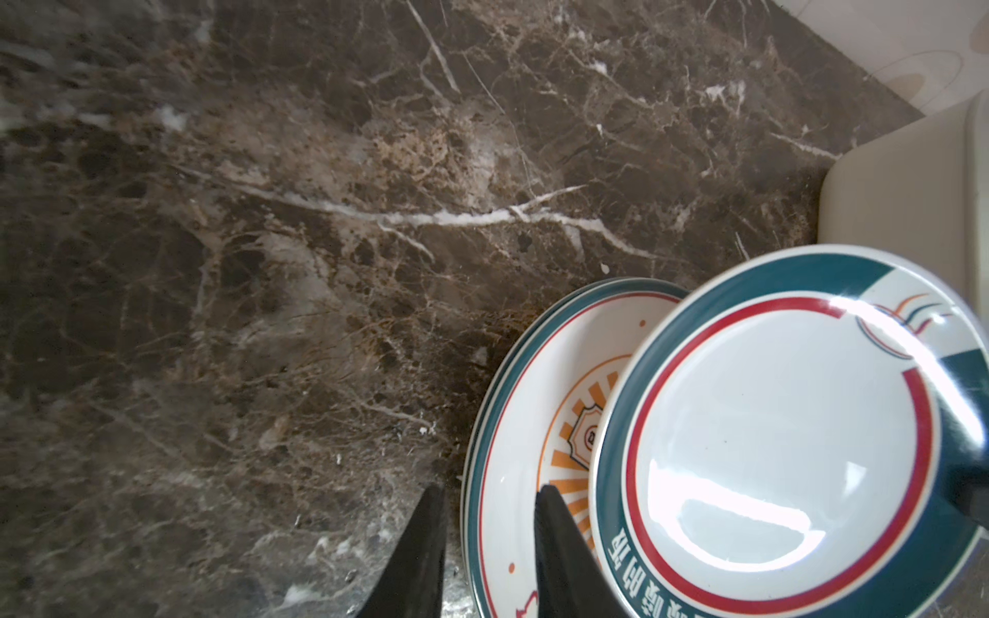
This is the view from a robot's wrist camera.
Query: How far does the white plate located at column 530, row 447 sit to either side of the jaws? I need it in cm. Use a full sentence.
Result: Seen from the wrist camera, the white plate located at column 530, row 447 is offset from the fingertips by 1.9 cm right.
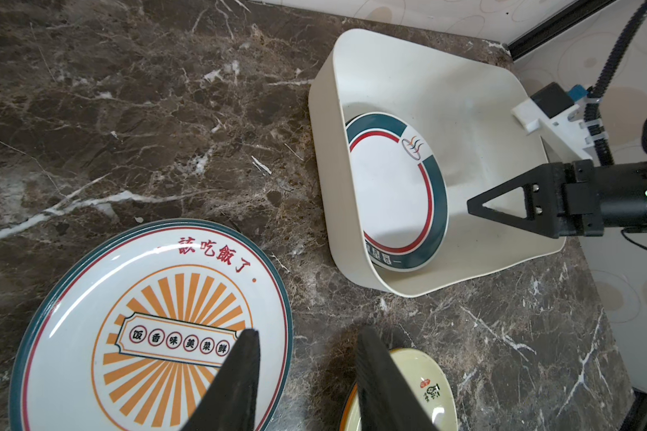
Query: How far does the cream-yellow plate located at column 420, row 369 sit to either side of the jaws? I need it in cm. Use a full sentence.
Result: Seen from the wrist camera, the cream-yellow plate located at column 420, row 369 is offset from the fingertips by 12.2 cm right.
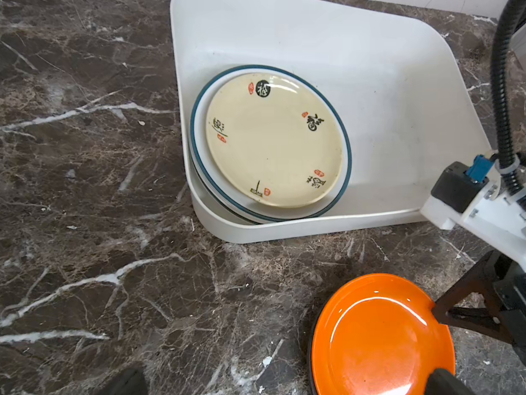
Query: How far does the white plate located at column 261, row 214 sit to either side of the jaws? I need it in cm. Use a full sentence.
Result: Seen from the wrist camera, the white plate located at column 261, row 214 is offset from the fingertips by 1.9 cm left.
